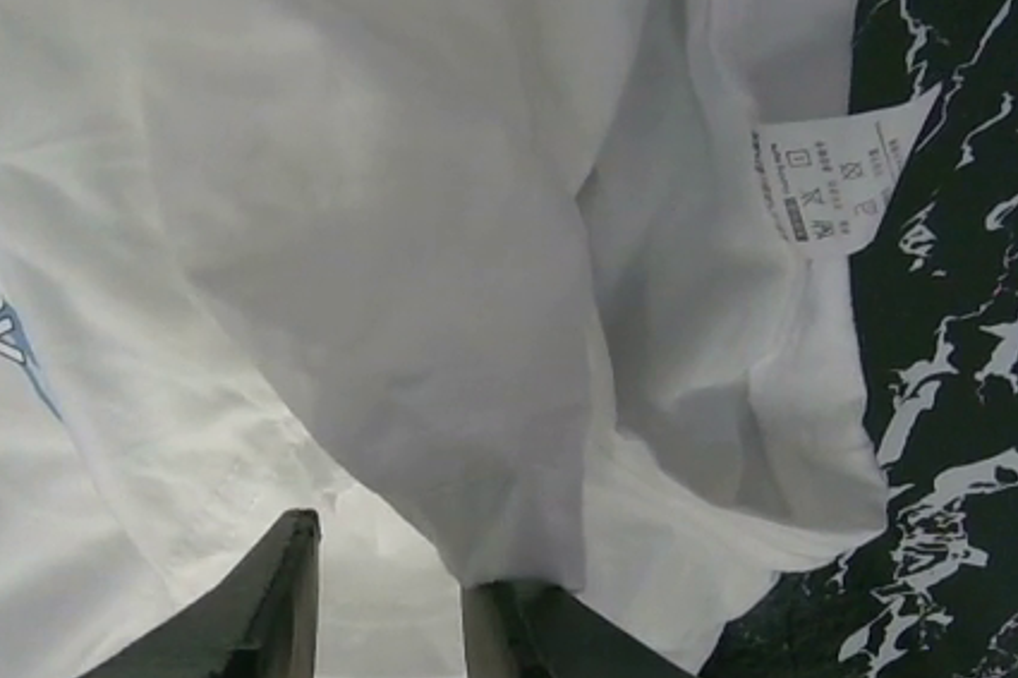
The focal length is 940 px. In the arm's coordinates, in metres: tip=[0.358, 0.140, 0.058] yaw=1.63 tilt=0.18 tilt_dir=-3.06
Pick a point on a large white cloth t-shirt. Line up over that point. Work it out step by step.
Large white cloth t-shirt: at (336, 140)
Where the gripper would land: (389, 350)
Gap right in the picture ~ -0.006 m
Gap up in the picture ~ 0.054 m
Picture right, in the arm's axes = (cos(yaw), sin(yaw)) = (cos(1.63), sin(1.63)) = (-0.059, 0.998)
Picture up, in the arm's axes = (-sin(yaw), cos(yaw)) = (-0.998, -0.059)
Move = gap right * picture right + gap up * picture up = -0.006 * (-0.059, 0.998) + 0.054 * (-0.998, -0.059) = (-0.054, -0.009) m
Target = tip + move = (0.358, 0.140) + (-0.054, -0.009) = (0.304, 0.131) m
Distance to move = sqrt((-0.054)**2 + (-0.009)**2) = 0.055 m
Lined up already (within 0.02 m)? 0.055 >= 0.02, so no
